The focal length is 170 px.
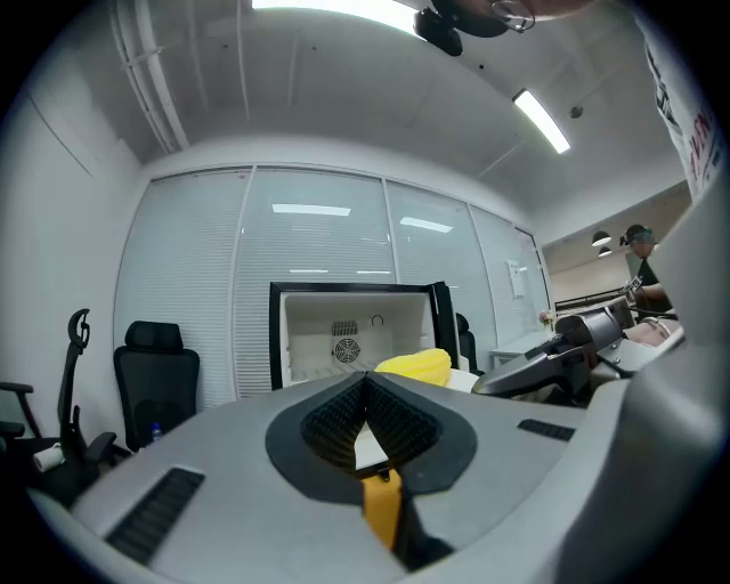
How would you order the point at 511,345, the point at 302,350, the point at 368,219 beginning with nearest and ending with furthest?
the point at 302,350, the point at 368,219, the point at 511,345

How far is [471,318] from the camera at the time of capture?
1.324 m

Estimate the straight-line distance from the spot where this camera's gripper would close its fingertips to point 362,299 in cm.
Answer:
30.0

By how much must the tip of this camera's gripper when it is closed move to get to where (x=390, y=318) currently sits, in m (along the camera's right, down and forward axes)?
(0.086, 0.053, 0.502)

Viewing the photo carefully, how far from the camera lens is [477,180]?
1976 millimetres

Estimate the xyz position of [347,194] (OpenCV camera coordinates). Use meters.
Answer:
(-0.134, -0.734, 1.225)

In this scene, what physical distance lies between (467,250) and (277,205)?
1659 millimetres

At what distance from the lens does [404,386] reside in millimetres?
85

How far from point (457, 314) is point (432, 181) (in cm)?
141.9

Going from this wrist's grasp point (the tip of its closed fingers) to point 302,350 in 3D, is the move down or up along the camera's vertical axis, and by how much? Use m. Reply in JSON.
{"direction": "down", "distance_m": 0.131}

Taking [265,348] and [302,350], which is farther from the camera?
[265,348]

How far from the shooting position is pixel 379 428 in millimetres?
87

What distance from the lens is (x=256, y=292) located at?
0.883 meters

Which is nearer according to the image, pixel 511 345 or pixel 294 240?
pixel 294 240

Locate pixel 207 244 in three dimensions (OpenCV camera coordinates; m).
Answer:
(-0.985, -0.280, 0.834)

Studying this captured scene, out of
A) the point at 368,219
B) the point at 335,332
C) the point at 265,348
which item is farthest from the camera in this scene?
the point at 368,219

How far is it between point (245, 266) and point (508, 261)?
8.544ft

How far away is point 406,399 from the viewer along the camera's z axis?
7.3cm

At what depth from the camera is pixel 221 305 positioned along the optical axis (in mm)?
808

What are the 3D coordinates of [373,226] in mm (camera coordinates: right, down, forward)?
(65, -465, 1221)

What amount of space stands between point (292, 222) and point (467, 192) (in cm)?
204.7

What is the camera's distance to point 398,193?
1.389 m

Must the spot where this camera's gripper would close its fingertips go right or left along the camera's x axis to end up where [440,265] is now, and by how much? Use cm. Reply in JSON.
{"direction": "right", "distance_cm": 61.7}

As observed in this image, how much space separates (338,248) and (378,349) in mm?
741

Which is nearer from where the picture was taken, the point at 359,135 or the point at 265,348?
the point at 265,348

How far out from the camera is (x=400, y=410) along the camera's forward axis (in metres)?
0.074

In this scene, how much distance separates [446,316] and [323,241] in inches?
35.52
